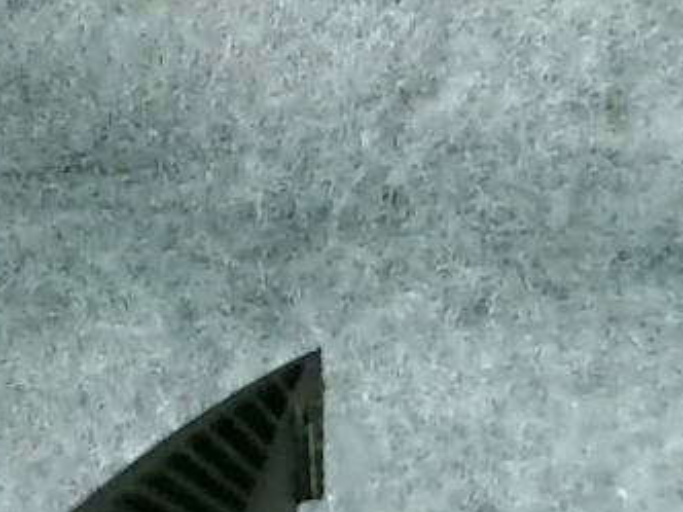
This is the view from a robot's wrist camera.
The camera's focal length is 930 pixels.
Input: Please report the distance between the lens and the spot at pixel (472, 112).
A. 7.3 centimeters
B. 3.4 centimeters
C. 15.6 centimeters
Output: C
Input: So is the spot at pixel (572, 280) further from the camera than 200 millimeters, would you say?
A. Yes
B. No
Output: B
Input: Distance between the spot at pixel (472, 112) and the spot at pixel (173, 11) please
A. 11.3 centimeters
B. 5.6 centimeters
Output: B
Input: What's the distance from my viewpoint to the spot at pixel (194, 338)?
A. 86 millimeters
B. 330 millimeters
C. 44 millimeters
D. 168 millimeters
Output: D
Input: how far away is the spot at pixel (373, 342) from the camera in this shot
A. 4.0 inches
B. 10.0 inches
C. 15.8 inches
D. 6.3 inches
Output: D
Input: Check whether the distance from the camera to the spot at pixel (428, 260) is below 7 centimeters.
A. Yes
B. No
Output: B
